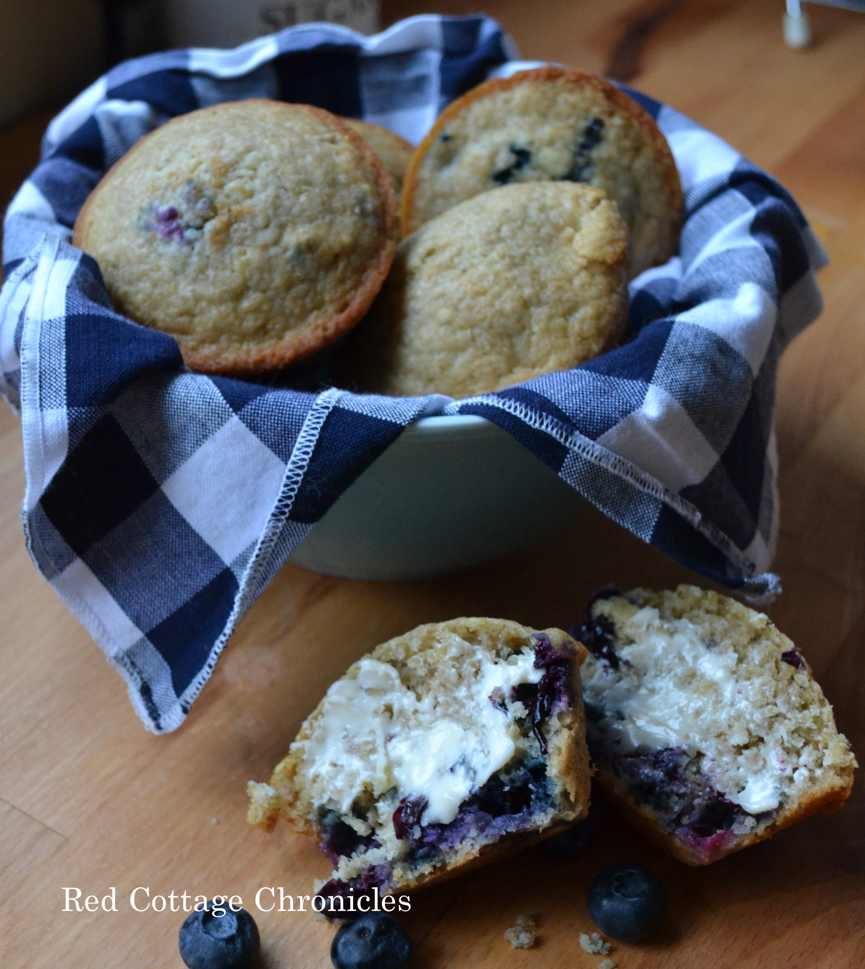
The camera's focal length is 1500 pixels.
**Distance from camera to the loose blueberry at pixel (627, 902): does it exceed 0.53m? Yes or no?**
No

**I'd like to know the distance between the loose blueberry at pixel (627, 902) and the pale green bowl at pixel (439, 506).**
0.091m

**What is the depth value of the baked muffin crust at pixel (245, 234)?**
0.344m

